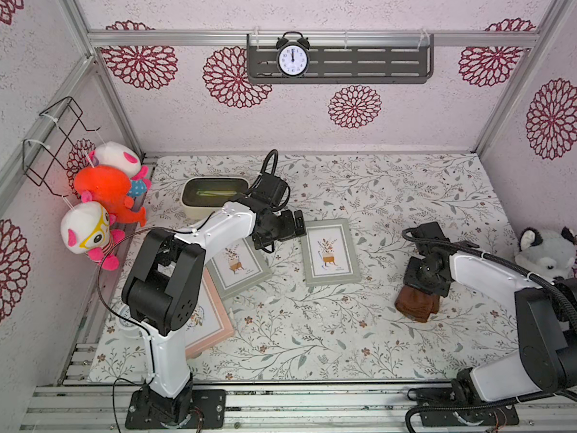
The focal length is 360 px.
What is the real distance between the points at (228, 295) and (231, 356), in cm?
14.1
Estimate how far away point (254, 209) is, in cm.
68.3
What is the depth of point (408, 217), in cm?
107.9
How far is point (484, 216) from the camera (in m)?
1.081
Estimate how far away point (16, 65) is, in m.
0.729
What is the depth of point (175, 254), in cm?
54.5
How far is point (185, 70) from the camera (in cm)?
103.3
